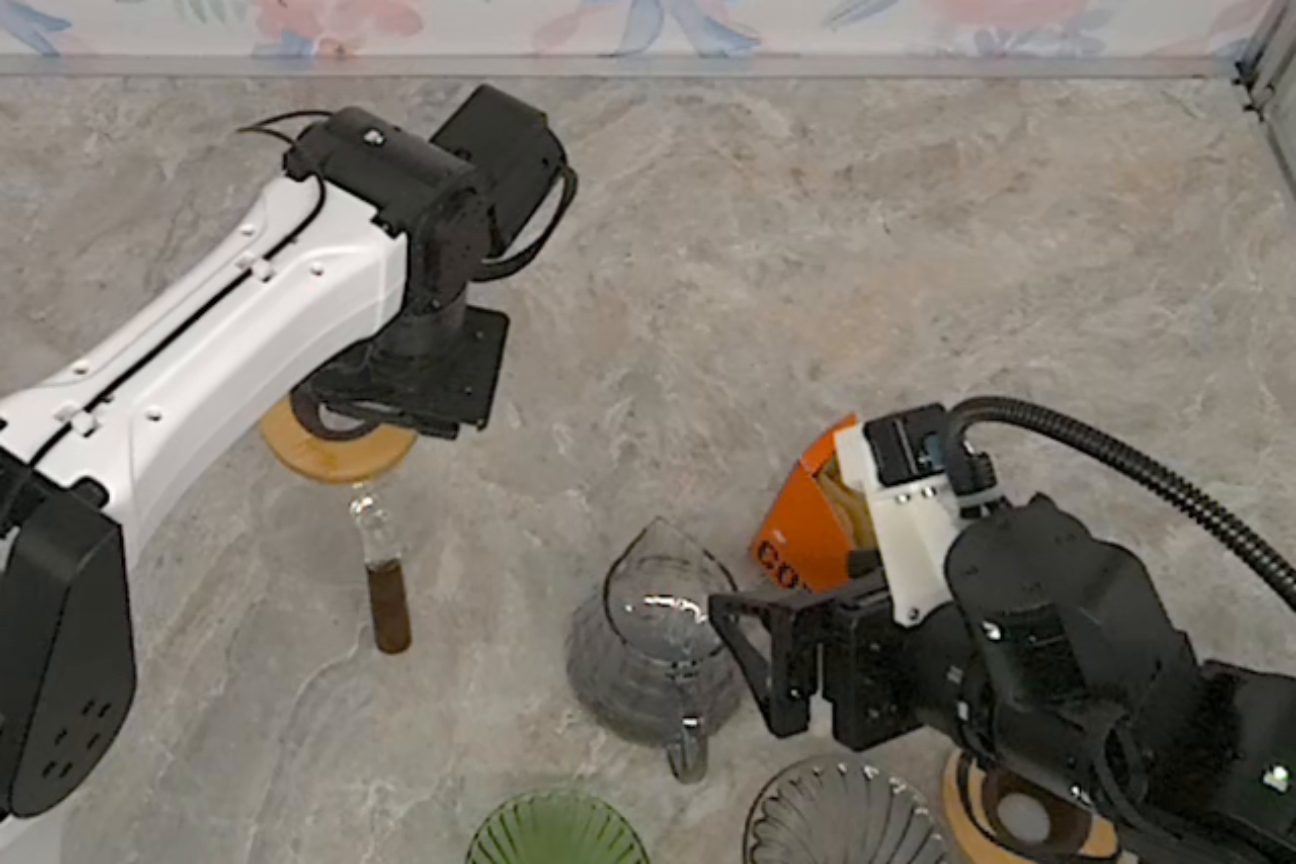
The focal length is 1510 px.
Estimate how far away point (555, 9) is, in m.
1.254
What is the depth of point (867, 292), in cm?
111.3
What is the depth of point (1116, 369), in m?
1.070
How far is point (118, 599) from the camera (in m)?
0.504
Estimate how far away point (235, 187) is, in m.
1.170
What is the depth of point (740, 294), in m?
1.109
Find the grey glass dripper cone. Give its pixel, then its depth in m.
(845, 858), 0.820 m
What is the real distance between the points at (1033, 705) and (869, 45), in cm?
78.4
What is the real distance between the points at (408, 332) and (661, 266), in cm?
45.4
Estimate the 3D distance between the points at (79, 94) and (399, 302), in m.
0.675
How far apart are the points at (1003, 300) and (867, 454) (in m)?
0.468
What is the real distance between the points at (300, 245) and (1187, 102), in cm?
92.3
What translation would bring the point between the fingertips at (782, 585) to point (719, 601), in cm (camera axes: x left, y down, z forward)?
3.9, -0.1, -3.8
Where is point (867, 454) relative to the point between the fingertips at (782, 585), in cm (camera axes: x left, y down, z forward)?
-2.1, -8.0, -8.3
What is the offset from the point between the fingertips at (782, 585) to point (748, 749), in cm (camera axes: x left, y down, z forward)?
-0.5, 12.5, 11.9
